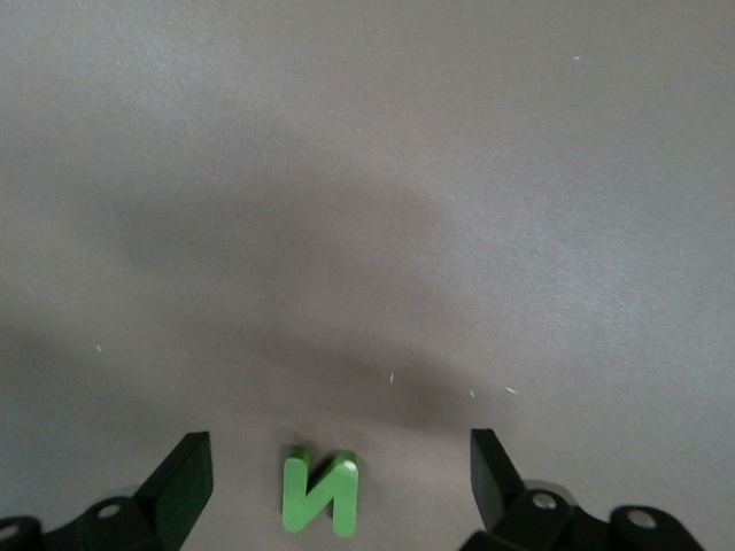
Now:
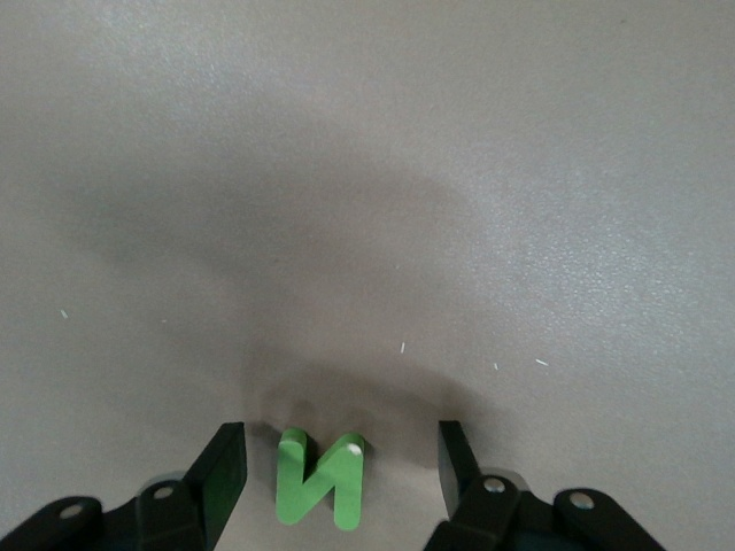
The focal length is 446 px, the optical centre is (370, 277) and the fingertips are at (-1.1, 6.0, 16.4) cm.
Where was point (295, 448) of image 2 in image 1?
[299, 464]
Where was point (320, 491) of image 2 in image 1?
[321, 503]
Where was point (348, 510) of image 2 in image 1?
[345, 519]
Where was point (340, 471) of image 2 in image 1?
[338, 485]
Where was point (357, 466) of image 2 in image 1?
[353, 481]
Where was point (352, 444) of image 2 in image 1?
[349, 461]
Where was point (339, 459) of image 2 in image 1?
[337, 475]
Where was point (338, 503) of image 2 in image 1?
[336, 513]
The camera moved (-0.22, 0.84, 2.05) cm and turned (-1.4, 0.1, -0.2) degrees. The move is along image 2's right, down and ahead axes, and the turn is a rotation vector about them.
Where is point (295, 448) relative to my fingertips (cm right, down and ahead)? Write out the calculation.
Match in image 1: (299, 464)
Lens distortion: small
With the camera's turn undone = (299, 464) rotated by (1.4, -0.1, 0.2) degrees = (298, 451)
Shift in x = 298 - 295 = 3 px, too small to triangulate
Depth ≈ 14.9 cm
Right of the camera = (x - centre x) · depth / focal length = (295 - 370) · 14.9 / 446 = -2.5 cm
Down from the camera = (y - centre y) · depth / focal length = (448 - 277) · 14.9 / 446 = 5.7 cm
Offset = (right, down, depth) - fingertips = (-2.5, 5.7, 14.9) - (-1.1, 6.0, 16.4) = (-1.4, -0.3, -1.5) cm
Between the fingers? yes
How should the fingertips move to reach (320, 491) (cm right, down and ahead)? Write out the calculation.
Match in image 1: (321, 503)
Lens distortion: small
With the camera's turn undone = (321, 503) rotated by (1.4, -0.1, 0.2) degrees = (320, 489)
Shift in y = 489 - 491 = -2 px, too small to triangulate
Depth ≈ 15.0 cm
Right of the camera = (x - centre x) · depth / focal length = (320 - 370) · 15.0 / 446 = -1.7 cm
Down from the camera = (y - centre y) · depth / focal length = (491 - 277) · 15.0 / 446 = 7.2 cm
Offset = (right, down, depth) - fingertips = (-1.7, 7.2, 15.0) - (-1.1, 6.0, 16.4) = (-0.6, 1.2, -1.4) cm
Between the fingers? maybe
